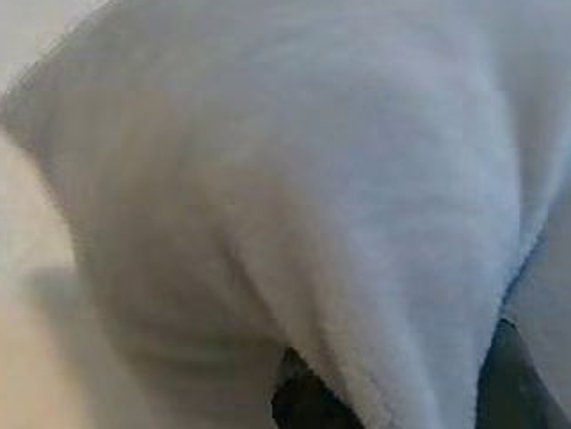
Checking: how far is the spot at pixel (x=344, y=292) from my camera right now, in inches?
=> 2.6
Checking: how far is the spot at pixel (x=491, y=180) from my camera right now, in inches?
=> 3.3
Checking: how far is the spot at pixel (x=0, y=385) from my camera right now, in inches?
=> 13.3
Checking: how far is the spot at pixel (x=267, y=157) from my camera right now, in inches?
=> 3.2
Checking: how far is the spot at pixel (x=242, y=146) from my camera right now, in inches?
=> 3.4
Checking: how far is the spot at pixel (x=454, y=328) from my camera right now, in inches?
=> 2.6
